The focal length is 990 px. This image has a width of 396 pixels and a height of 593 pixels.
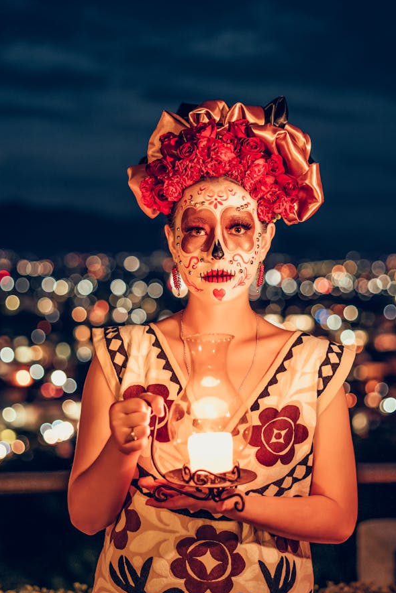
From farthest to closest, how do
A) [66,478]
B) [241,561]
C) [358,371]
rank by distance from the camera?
[358,371], [66,478], [241,561]

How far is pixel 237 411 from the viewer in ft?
8.60

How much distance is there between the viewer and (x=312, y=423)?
2.98 meters

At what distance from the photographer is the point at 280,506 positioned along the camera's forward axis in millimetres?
2769

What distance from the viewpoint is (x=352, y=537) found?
206 inches

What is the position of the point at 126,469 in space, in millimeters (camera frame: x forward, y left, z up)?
(2799, 204, -493)

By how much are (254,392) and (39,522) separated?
3.28m

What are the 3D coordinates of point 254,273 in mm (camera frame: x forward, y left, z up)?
(3095, -176, 71)

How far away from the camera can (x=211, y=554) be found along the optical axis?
2.88 m

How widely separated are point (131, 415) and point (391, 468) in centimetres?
231

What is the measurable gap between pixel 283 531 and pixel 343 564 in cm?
253

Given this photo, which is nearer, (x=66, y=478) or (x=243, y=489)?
(x=243, y=489)

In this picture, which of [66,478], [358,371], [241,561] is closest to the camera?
[241,561]

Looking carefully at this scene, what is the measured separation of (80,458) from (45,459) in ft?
62.1

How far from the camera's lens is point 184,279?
3.07 m

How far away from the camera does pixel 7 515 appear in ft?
19.1

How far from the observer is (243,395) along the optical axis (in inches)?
119

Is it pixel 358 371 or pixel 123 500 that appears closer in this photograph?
pixel 123 500

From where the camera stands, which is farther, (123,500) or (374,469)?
(374,469)

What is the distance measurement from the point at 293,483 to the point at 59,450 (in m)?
36.5

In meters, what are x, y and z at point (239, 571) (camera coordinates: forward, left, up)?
(2.87, -0.12, -0.81)

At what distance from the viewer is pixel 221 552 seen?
288 centimetres

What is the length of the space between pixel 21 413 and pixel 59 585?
54247 millimetres
